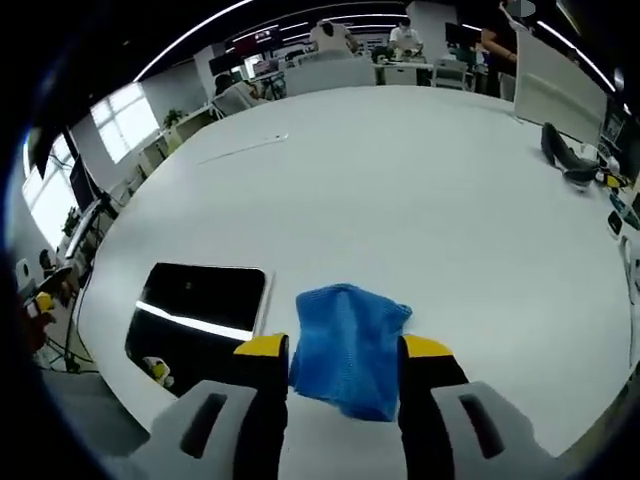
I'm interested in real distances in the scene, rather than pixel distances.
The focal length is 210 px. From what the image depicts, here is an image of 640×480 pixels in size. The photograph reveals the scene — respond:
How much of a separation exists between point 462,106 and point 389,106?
0.268m

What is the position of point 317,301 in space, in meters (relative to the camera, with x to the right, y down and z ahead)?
(-0.010, 0.044, 0.154)

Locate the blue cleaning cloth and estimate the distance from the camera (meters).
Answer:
(349, 344), 0.123 meters

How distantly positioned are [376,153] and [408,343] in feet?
0.992

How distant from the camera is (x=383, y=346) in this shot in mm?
126

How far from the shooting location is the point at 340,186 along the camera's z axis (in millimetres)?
272

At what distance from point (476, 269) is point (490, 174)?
19.2 centimetres

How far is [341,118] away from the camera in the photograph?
0.460 metres

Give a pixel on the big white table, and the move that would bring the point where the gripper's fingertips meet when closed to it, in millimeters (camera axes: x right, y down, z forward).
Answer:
(420, 199), offset (97, -109, 106)

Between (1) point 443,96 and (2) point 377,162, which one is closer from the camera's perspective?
(2) point 377,162

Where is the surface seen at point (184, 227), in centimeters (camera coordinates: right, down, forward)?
(-24.4, -2.7, 28.8)

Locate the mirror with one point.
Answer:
[199, 306]

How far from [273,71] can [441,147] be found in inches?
115.94

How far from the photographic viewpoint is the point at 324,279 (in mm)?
189

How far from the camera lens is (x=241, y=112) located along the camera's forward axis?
33.65 inches

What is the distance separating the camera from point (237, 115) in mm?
815

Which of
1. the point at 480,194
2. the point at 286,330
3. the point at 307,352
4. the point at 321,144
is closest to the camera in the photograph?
the point at 307,352

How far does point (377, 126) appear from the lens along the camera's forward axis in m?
0.395

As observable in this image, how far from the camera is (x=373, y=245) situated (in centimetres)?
20.3

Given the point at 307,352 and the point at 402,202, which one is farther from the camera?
the point at 402,202
